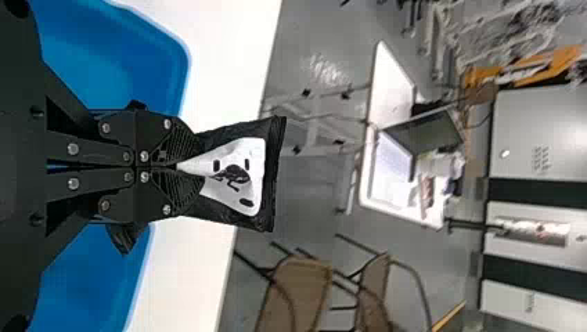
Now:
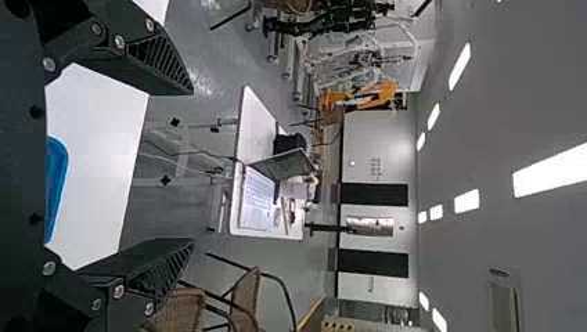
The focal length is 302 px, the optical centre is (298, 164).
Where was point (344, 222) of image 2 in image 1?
[491, 223]
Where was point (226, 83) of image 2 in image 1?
[355, 65]
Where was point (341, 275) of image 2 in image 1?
[486, 285]
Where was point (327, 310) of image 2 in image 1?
[467, 322]
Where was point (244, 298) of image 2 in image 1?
[372, 282]
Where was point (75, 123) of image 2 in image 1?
[204, 47]
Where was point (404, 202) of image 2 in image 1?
[585, 205]
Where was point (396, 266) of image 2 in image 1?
[569, 286]
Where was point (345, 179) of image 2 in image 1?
[495, 172]
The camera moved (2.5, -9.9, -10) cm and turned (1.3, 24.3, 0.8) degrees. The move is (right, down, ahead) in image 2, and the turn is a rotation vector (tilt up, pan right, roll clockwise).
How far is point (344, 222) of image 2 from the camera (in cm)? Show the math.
Same point in image 1: (491, 223)
Lens distortion: small
Corrected for the turn = (491, 223) rotated by (-1.3, -24.3, -0.8) degrees = (343, 219)
Disparity in y = 219 − 222 = -3 px, too small to triangulate
Estimated depth ≈ 1008.6 cm
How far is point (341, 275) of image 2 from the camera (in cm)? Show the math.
Same point in image 1: (486, 285)
Lens distortion: small
Corrected for the turn = (486, 285) rotated by (-1.3, -24.3, -0.8) degrees = (341, 273)
Disparity in y = 273 − 275 = -2 px, too small to triangulate
Estimated depth ≈ 969.5 cm
